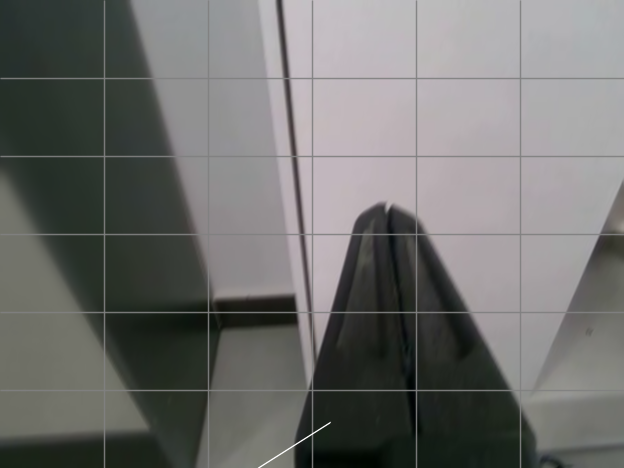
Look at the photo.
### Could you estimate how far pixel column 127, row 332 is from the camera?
48.9 centimetres

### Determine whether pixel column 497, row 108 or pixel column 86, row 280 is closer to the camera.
pixel column 497, row 108

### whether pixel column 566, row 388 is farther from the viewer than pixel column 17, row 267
yep

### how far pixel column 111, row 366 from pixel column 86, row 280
11.3 centimetres

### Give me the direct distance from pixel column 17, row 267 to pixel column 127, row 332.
13.1 centimetres

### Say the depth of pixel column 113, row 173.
47.9 centimetres

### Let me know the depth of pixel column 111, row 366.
47.9 centimetres

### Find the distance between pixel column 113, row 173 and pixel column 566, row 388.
59.7 centimetres

